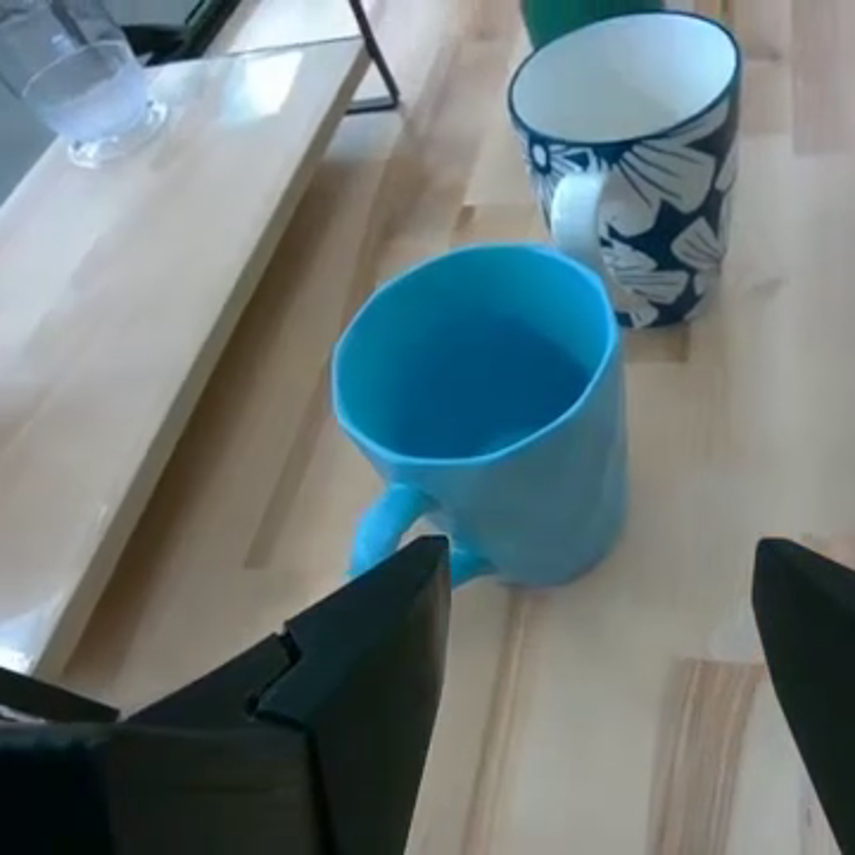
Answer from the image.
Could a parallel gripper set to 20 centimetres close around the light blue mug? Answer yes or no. Yes
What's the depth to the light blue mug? That's 30.8 centimetres.
